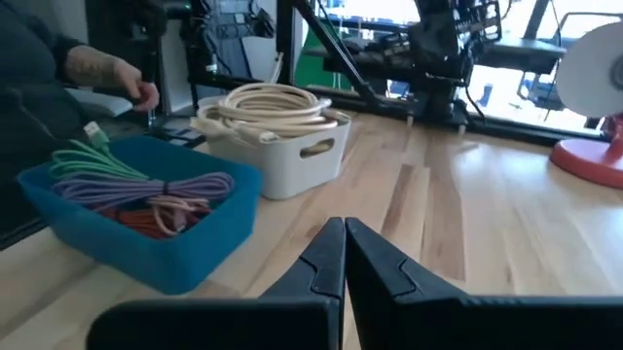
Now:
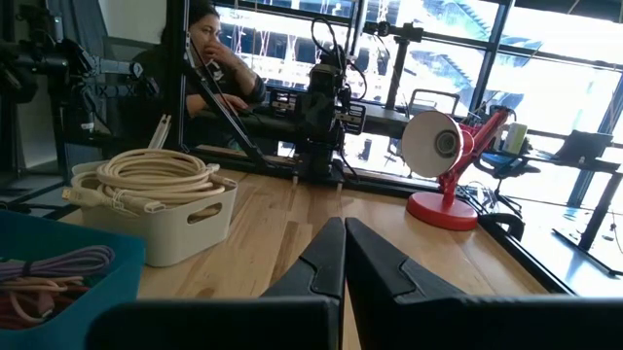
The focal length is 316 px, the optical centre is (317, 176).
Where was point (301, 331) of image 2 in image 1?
on the gripper
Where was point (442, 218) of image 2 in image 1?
[603, 172]
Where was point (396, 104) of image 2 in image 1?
[539, 34]
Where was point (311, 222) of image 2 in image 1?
[429, 165]
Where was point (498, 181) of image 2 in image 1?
out of view
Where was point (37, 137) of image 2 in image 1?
[178, 85]
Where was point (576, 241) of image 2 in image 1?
out of view
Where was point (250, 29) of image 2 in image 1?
out of view
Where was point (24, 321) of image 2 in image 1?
[164, 232]
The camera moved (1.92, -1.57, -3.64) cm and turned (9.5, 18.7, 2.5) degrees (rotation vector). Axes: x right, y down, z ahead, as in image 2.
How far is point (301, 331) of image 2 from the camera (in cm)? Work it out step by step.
In image 1: it moves with the camera, so can't triangulate
Estimated depth ≈ 3.6 cm
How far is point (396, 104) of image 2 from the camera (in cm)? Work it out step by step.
In image 1: (539, 34)
Lens distortion: small
Without the rotation = (539, 34) rotated by (-9.5, -18.7, -2.5) degrees = (399, 103)
Disparity in x = 399 - 396 = 3 px, too small to triangulate
Estimated depth ≈ 155.9 cm
